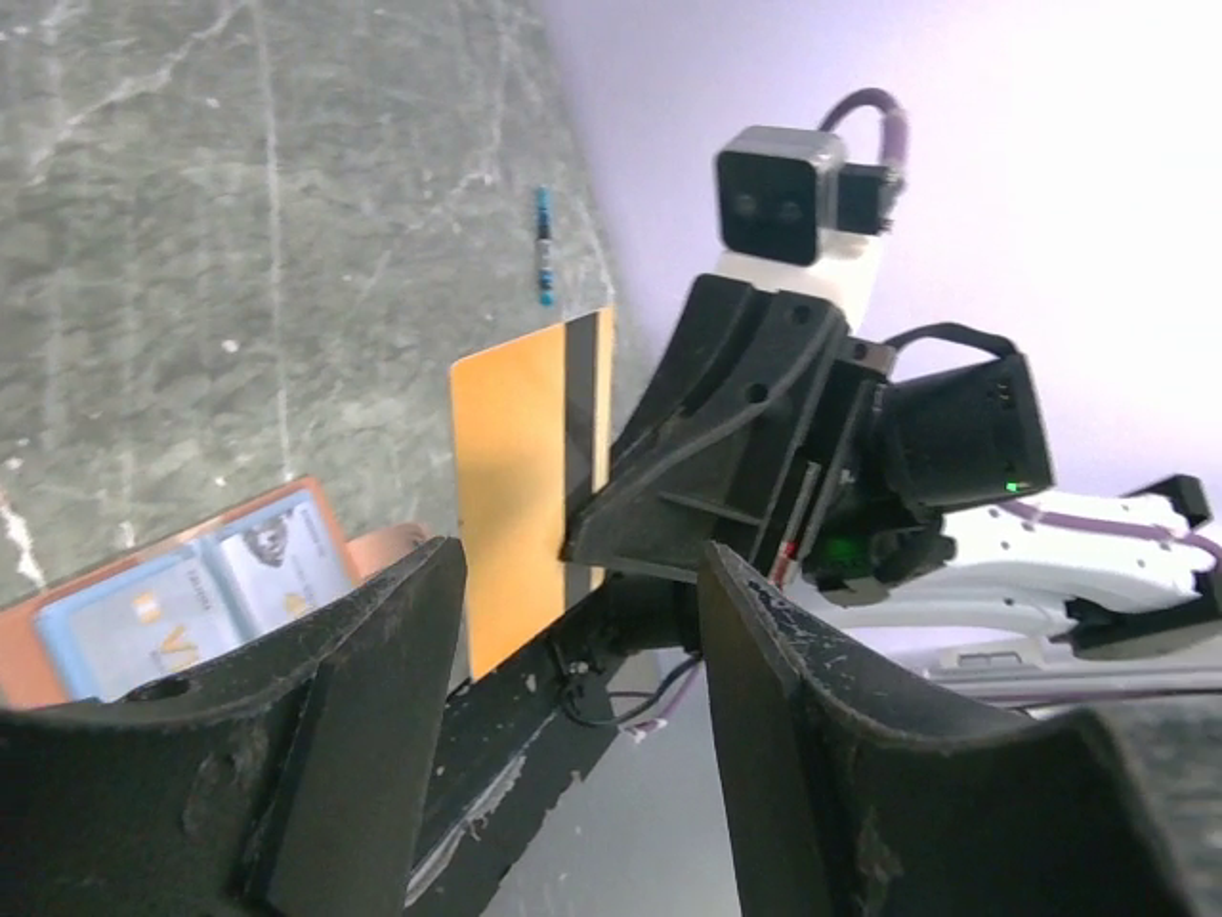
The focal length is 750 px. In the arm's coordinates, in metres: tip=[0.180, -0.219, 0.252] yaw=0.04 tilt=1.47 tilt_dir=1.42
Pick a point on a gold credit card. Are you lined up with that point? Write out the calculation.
Gold credit card: at (531, 396)
Spot straight below the gripper: (466, 586)
Error right in the picture ≈ -0.011 m, ignoring height (the point only appears right of the landing spot because of the viewpoint)
Error up in the picture ≈ 0.037 m
Picture right, in the arm's axes = (cos(yaw), sin(yaw)) = (cos(0.04), sin(0.04)) = (0.999, 0.040)
Picture up, in the arm's axes = (-sin(yaw), cos(yaw)) = (-0.040, 0.999)
Move = error right × picture right + error up × picture up = -0.011 × (0.999, 0.040) + 0.037 × (-0.040, 0.999) = (-0.012, 0.037) m
Goal = tip + move = (0.180, -0.219) + (-0.012, 0.037) = (0.168, -0.182) m
Length of the move = √((-0.012)² + 0.037²) = 0.039 m
Lined up (within 0.02 m)? 0.039 ≥ 0.02, so no
